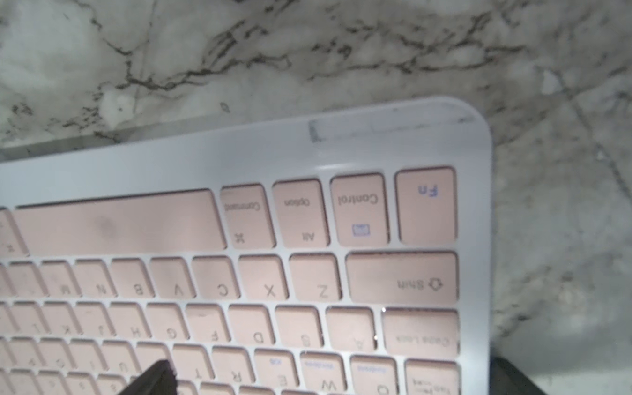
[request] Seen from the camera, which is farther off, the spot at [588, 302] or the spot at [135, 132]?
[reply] the spot at [135, 132]
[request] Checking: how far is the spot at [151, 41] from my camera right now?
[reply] 3.2 inches
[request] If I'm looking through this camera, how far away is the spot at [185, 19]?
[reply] 3.0 inches
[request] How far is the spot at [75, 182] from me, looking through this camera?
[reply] 3.9 inches
